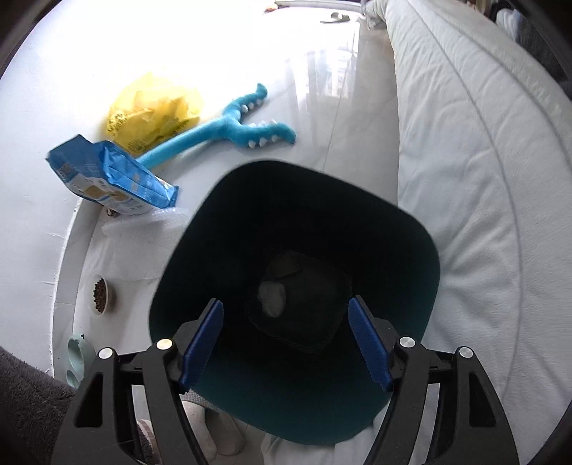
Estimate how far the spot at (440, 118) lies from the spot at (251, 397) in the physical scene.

roughly 33.3 cm

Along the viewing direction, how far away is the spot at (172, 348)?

roughly 7.0 cm

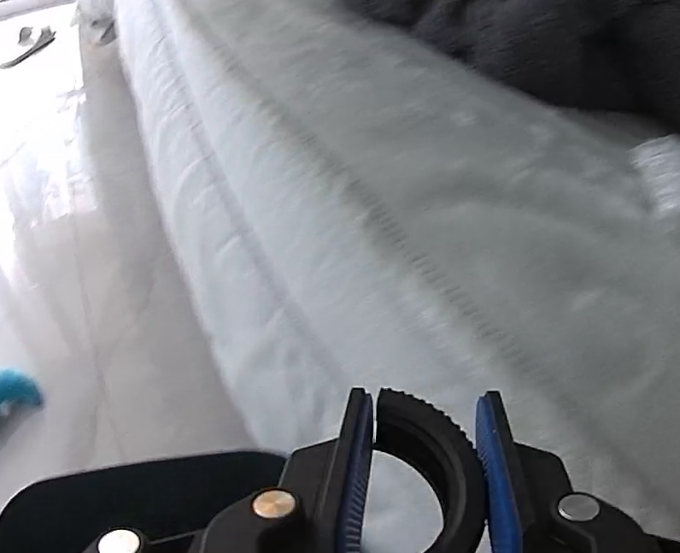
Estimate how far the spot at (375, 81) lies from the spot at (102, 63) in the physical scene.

roughly 122.7 cm

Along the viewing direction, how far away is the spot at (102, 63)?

roughly 121.9 cm

